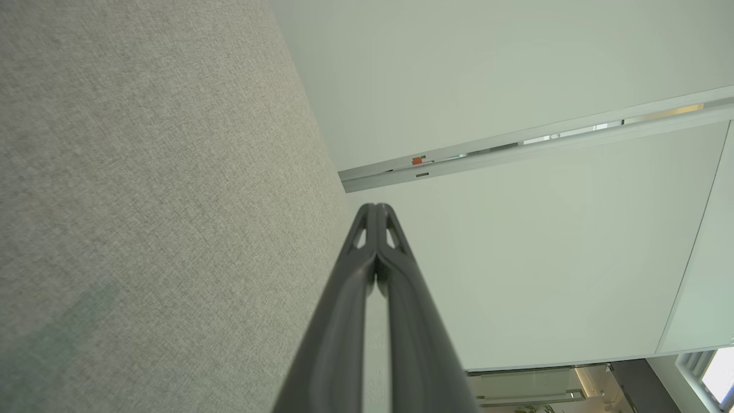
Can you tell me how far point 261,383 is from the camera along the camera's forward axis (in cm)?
20.5

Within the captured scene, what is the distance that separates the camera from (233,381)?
0.183 metres

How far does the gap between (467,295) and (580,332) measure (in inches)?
18.07

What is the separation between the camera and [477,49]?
23.90 inches

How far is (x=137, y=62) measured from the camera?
160mm

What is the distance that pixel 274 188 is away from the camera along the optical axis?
0.862ft

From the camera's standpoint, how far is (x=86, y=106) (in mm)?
131

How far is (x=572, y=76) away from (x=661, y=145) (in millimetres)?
303

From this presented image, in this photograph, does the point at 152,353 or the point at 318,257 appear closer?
the point at 152,353

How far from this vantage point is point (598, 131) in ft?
2.158

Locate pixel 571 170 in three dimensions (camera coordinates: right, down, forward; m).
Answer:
(0.528, -0.068, 0.716)

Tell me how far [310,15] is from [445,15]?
29.1 cm

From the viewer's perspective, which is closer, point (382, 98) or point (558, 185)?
point (382, 98)

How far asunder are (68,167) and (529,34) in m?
0.740

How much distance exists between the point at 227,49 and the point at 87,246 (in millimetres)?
192

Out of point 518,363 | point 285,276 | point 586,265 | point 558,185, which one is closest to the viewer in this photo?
point 285,276

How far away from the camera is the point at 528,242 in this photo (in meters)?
0.840

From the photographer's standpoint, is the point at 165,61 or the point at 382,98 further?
the point at 382,98

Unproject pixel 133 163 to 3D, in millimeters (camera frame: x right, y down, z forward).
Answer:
(-126, -18, 148)

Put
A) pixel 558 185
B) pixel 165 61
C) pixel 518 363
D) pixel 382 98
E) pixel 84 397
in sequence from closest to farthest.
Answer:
1. pixel 84 397
2. pixel 165 61
3. pixel 382 98
4. pixel 558 185
5. pixel 518 363

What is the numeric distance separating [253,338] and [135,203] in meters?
0.125

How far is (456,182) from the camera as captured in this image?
77.2cm

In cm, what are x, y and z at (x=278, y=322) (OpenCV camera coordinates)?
(-7.4, 10.5, 23.3)
